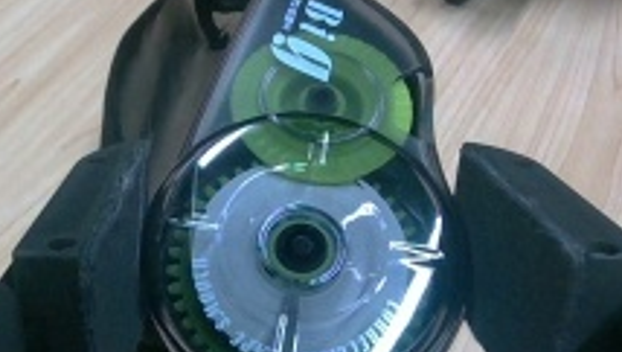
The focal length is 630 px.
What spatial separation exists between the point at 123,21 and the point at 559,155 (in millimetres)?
250

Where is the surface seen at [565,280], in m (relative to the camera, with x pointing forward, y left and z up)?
(0.078, -0.030, -0.012)

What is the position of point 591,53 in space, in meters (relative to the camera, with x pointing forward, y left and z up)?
(0.350, -0.147, 0.065)

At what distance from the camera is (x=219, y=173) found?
9.5 centimetres

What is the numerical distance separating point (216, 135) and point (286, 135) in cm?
1.1

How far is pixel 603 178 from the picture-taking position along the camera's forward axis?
0.301m

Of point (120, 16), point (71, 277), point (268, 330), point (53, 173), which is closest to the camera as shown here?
point (71, 277)

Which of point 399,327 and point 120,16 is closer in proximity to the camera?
point 399,327

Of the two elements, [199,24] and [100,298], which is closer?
[100,298]

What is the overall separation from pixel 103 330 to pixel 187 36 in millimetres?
254

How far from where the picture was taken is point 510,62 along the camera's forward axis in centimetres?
34.6

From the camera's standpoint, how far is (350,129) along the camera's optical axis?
0.099 meters

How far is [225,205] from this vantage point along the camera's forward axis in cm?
9.4

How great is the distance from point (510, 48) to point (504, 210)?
0.927 feet

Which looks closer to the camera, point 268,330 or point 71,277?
point 71,277

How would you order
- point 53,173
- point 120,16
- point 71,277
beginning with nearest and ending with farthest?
point 71,277 → point 53,173 → point 120,16

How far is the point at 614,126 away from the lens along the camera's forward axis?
31.9 cm

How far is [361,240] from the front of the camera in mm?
94

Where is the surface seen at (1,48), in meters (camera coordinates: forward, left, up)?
(0.356, 0.184, 0.076)

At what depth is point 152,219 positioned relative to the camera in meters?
0.093

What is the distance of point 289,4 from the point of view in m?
0.113

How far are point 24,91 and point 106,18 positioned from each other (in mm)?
70

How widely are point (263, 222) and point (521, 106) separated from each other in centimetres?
26.2
